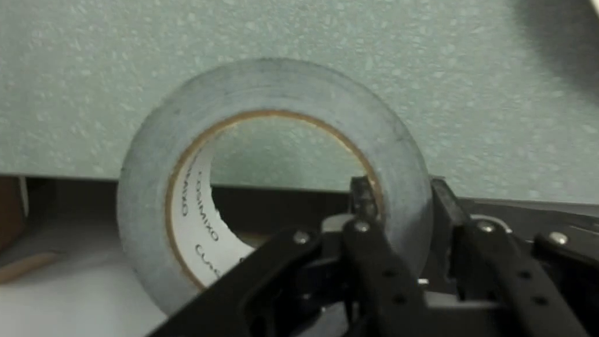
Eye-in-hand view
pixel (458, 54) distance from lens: 28 cm
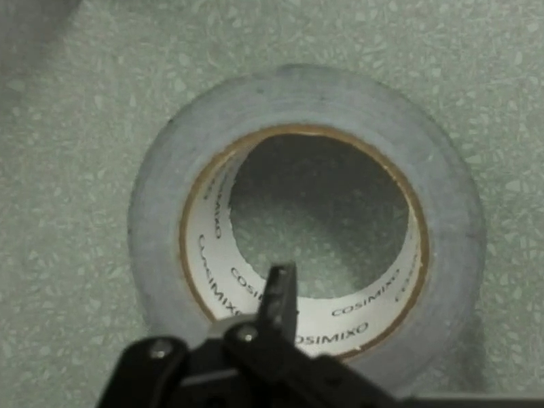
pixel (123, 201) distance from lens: 23 cm
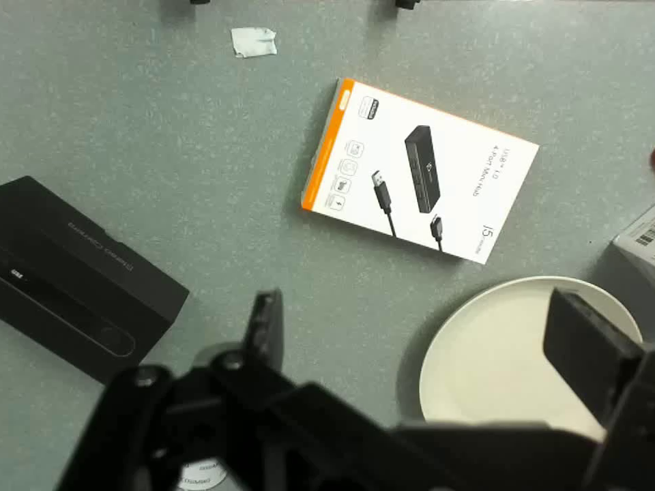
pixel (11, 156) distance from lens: 49 cm
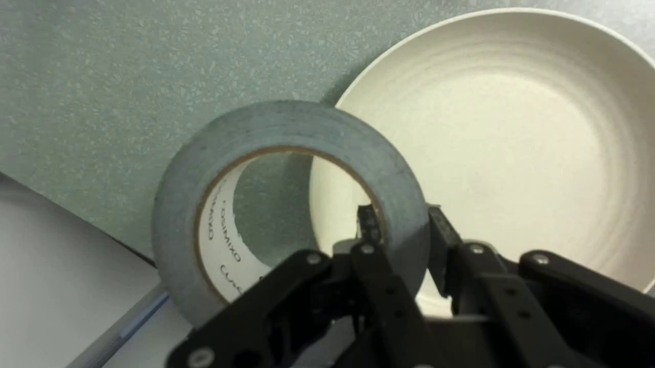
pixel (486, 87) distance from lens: 27 cm
